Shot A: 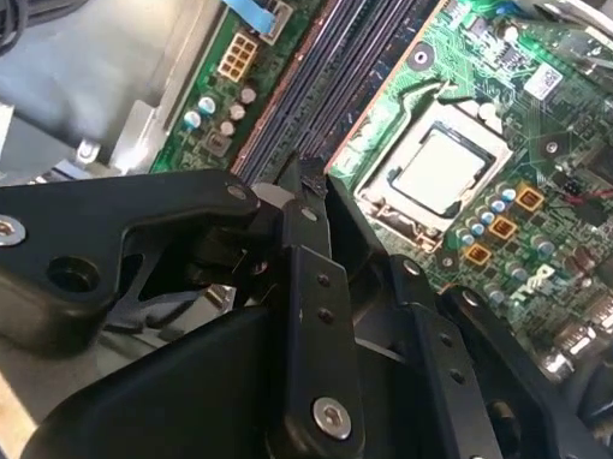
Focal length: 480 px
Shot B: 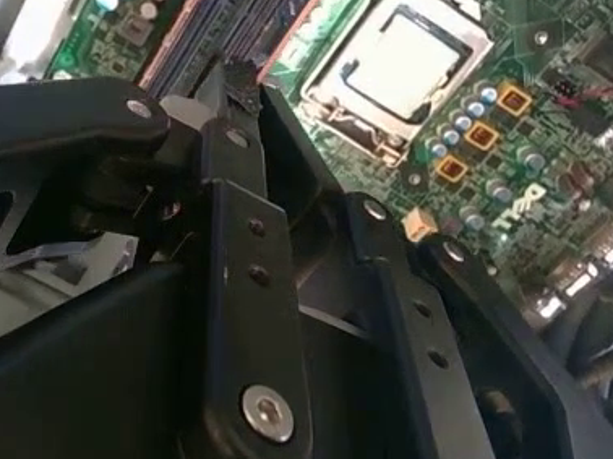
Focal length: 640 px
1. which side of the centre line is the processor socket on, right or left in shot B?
right
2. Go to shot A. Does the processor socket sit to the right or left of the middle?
right
